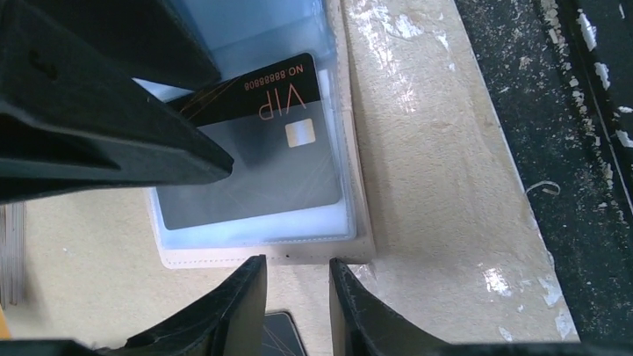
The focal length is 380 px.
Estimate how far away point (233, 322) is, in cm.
8.4
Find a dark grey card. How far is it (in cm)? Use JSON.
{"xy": [273, 134], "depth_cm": 14.5}
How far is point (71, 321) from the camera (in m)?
0.24
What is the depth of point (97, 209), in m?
0.20
